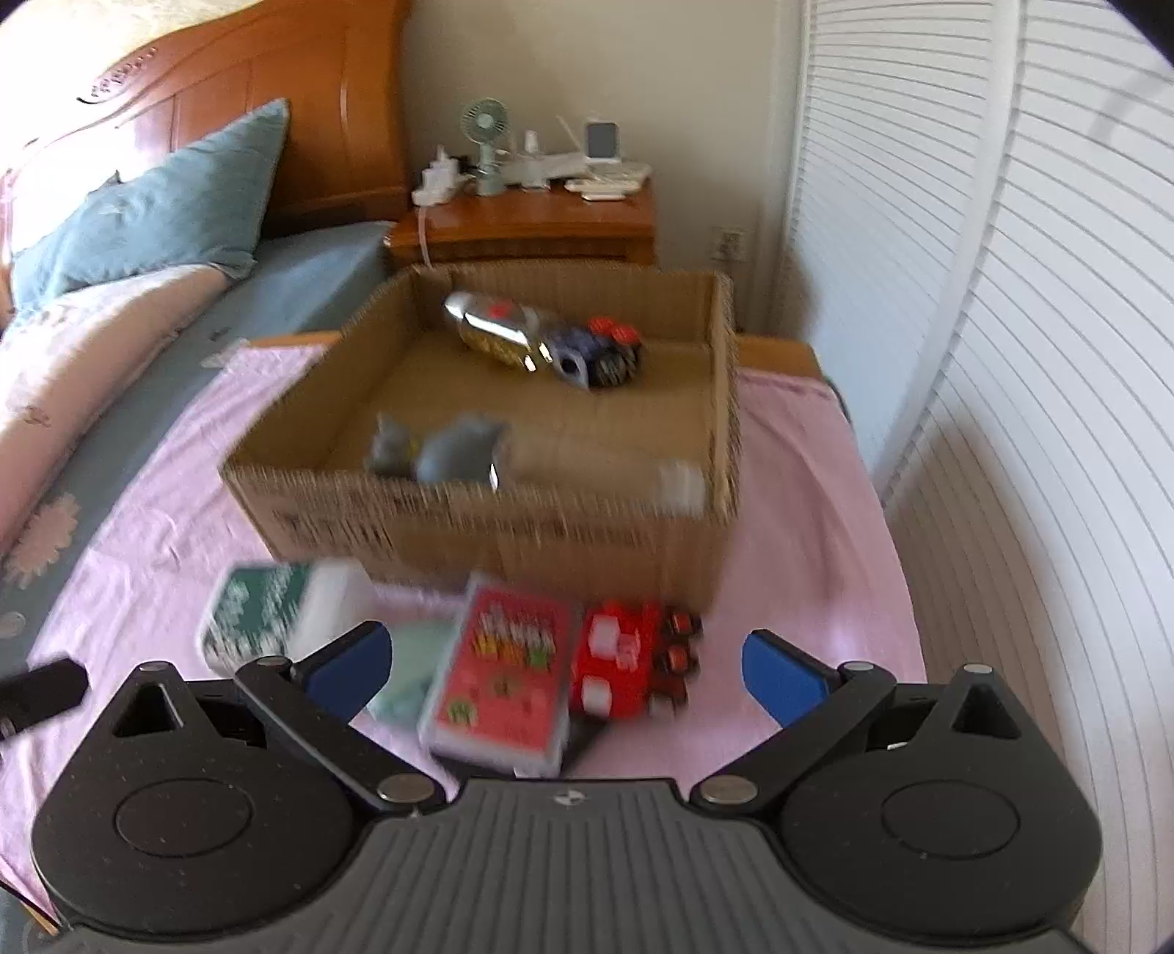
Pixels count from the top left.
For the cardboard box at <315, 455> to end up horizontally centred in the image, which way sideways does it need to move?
right
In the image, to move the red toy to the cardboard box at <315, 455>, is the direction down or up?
up
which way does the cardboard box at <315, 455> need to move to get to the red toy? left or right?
right
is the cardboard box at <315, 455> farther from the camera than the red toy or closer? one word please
farther
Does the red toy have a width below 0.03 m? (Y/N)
N
